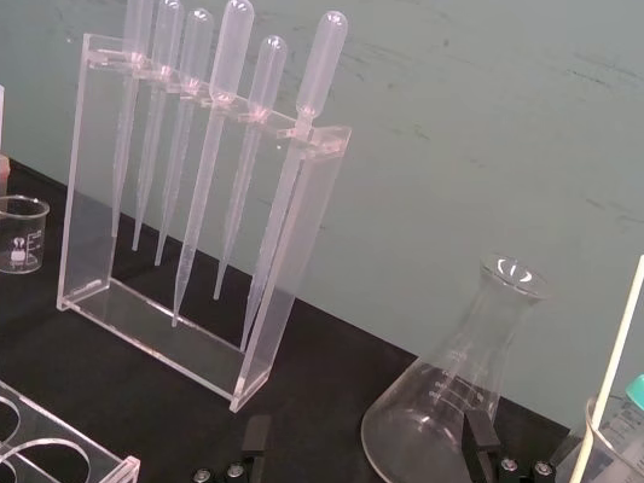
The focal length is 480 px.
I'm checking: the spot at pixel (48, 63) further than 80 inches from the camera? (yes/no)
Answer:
no
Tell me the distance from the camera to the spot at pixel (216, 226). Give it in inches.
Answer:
roughly 29.4 inches
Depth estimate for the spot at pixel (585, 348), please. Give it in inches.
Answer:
roughly 24.3 inches
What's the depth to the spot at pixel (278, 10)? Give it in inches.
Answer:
roughly 25.8 inches
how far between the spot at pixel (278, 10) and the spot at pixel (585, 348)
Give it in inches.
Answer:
roughly 24.2 inches
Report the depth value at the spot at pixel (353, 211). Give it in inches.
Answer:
roughly 27.3 inches
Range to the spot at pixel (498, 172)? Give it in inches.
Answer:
roughly 23.7 inches
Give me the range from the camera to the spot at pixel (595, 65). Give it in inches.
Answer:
roughly 21.1 inches
